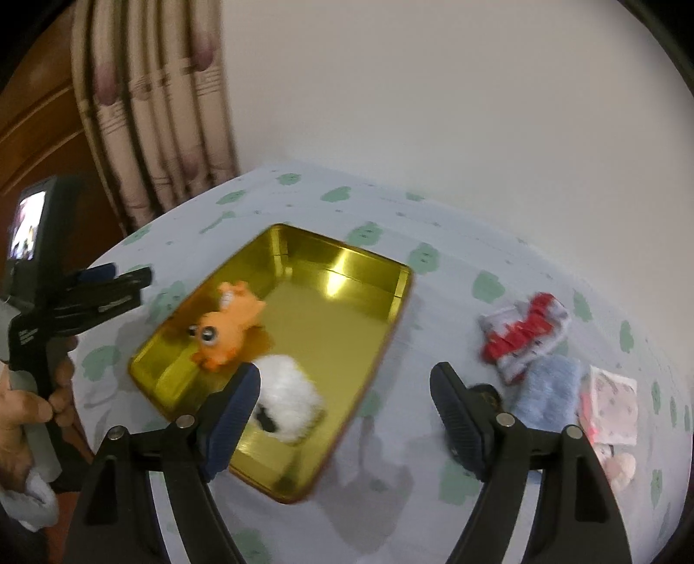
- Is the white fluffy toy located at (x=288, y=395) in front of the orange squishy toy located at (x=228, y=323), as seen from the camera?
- Yes.
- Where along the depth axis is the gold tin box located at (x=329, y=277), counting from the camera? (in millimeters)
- About 316 millimeters.
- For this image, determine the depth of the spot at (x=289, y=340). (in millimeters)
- About 261 millimeters.
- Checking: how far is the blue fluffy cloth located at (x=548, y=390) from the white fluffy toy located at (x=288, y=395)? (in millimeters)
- About 211 millimeters.
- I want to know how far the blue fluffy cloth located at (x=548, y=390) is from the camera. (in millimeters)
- About 166 millimeters.
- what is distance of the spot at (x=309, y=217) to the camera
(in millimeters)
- About 416 millimeters.
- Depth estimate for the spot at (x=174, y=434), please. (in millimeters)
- About 59 millimeters.
